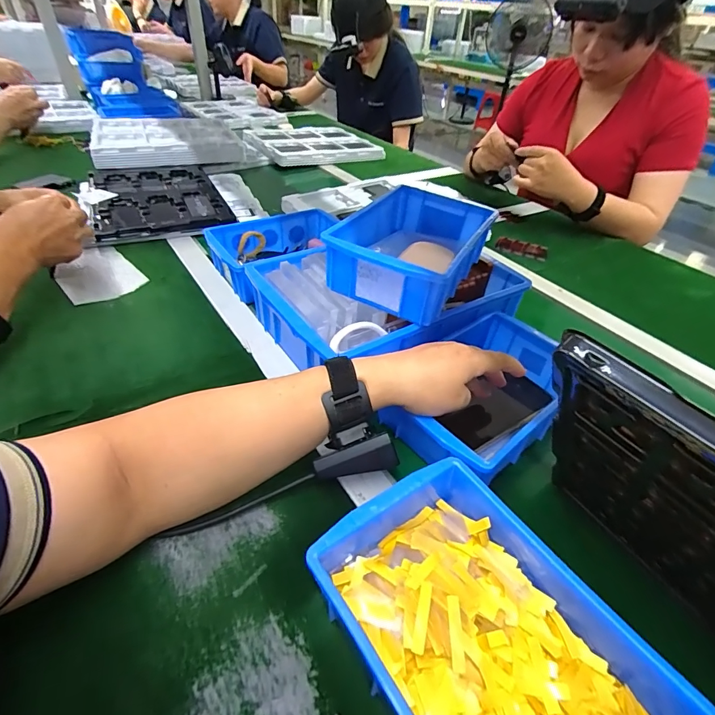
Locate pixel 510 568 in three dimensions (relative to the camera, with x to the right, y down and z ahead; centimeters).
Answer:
(10.4, 14.3, 27.1)

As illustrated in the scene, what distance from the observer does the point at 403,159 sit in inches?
46.18

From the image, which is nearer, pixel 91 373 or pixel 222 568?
pixel 222 568

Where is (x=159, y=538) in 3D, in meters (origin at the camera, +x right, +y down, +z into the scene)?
(-0.151, 0.138, 0.306)

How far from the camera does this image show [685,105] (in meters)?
0.756

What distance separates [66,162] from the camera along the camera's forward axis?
106.7 centimetres

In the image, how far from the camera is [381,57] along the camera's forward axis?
1456 millimetres

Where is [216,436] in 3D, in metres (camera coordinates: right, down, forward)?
(-0.099, 0.056, 0.283)

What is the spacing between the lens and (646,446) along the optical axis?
0.619ft

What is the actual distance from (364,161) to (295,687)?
1147 millimetres

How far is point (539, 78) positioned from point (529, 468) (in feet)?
3.017

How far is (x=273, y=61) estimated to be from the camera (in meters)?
2.089

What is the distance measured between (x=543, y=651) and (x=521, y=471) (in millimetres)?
239

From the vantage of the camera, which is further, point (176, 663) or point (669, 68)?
point (669, 68)

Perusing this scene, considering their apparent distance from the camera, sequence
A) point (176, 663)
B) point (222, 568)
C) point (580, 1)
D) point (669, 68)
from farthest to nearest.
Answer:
point (669, 68) → point (580, 1) → point (222, 568) → point (176, 663)

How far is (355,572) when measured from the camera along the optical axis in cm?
27.3

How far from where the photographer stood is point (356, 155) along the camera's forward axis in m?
1.108

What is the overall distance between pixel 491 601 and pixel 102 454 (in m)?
0.268

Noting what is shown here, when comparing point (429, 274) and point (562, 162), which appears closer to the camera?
point (429, 274)

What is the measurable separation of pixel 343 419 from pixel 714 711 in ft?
0.815

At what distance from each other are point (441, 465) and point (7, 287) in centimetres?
49.2

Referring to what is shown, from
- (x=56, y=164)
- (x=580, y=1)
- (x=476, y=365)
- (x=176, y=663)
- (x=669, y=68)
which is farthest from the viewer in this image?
(x=56, y=164)

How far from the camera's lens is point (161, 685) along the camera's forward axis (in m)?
0.243
